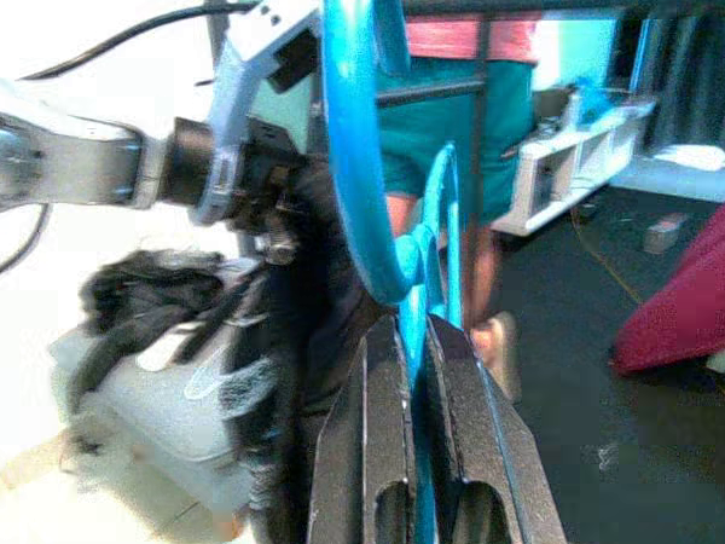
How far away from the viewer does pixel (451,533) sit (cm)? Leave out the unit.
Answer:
6.7
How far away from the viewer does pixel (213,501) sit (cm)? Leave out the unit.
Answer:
83.5
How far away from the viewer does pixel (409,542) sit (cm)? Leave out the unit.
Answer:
6.6
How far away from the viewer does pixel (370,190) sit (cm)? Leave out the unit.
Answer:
6.4
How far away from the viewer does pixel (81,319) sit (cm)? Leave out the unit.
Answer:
105.3
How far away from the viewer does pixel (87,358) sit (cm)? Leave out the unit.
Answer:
87.6
